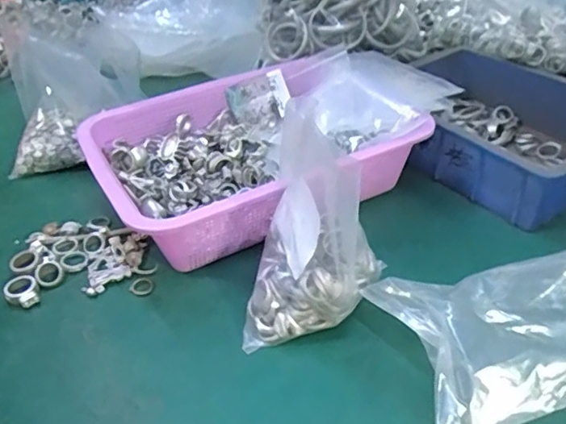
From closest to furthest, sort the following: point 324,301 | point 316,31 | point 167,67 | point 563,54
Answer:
1. point 324,301
2. point 563,54
3. point 316,31
4. point 167,67

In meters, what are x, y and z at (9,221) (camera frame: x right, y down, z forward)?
(-0.268, 0.009, 0.526)

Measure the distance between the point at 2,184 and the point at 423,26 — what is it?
0.63m

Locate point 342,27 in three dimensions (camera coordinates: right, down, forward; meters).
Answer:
(0.075, -0.231, 0.672)

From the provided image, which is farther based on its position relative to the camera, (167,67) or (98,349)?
(167,67)

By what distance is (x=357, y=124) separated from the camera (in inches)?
22.25

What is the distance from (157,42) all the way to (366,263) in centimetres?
53.6

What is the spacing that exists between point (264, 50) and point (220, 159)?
0.826 ft

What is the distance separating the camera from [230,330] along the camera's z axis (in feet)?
1.38

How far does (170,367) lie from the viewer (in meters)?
0.40

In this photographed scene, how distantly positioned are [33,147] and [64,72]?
3.65 inches

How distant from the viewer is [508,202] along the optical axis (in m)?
0.49

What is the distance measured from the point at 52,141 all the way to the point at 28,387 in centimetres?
31.0

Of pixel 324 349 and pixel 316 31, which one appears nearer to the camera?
pixel 324 349

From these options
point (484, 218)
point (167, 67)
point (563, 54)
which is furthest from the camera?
point (167, 67)

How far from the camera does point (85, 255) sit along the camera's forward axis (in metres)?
0.49

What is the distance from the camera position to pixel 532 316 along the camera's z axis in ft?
1.11

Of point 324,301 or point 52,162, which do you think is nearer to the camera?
point 324,301

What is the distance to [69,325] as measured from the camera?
0.43 metres

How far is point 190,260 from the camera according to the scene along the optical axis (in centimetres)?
45.5

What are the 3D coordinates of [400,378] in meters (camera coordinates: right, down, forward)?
(0.082, 0.117, 0.377)

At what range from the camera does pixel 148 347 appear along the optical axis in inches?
16.21

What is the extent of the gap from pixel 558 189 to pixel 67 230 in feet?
1.49
